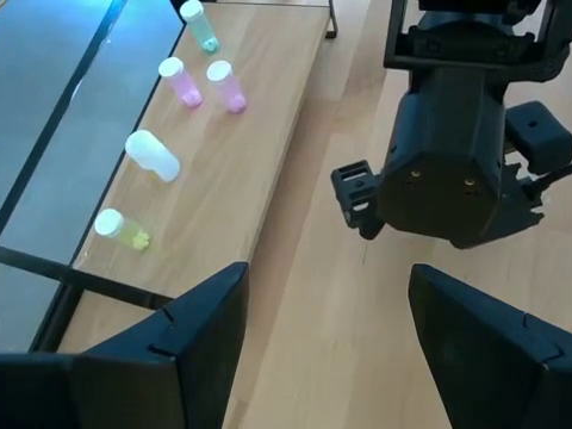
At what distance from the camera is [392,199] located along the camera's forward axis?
199mm

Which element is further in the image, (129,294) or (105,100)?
(105,100)

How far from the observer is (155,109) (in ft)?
1.59

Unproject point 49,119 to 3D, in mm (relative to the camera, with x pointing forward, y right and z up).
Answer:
(1831, -1113, 446)

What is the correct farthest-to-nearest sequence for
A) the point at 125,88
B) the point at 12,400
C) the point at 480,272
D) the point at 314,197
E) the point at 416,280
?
1. the point at 125,88
2. the point at 314,197
3. the point at 480,272
4. the point at 416,280
5. the point at 12,400

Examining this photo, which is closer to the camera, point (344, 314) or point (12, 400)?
point (12, 400)

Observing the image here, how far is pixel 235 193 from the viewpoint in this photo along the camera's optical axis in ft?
1.39

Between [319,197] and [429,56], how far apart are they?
26.2 cm

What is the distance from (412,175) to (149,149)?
29.9 cm

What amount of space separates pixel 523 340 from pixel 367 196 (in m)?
0.25

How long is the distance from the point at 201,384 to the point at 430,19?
0.718ft

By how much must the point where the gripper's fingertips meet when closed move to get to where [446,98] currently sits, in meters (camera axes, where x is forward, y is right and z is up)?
(0.073, 0.064, 0.076)

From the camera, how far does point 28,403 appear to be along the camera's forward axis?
0.122ft

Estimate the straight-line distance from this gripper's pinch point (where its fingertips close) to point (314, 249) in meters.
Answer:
0.32

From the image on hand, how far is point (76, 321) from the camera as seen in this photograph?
45.8 centimetres

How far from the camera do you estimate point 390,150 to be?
19.6 centimetres

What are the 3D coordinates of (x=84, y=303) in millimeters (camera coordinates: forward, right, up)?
(464, -242, -106)

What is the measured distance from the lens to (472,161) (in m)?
0.17

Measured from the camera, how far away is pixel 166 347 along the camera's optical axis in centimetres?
6.3

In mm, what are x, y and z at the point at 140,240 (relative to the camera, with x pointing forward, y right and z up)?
(415, -156, -27)

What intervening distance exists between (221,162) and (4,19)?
2559 mm

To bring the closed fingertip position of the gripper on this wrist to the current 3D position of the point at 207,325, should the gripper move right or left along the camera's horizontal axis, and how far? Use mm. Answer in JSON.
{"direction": "left", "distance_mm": 27}

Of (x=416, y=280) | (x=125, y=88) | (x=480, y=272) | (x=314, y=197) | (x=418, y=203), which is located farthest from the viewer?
(x=125, y=88)

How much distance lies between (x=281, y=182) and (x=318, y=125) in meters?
0.09

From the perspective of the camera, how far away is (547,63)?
0.18 meters

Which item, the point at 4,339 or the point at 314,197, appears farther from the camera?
the point at 4,339

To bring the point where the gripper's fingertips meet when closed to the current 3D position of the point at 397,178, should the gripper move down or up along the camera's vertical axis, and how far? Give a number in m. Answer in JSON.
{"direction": "up", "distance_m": 0.038}
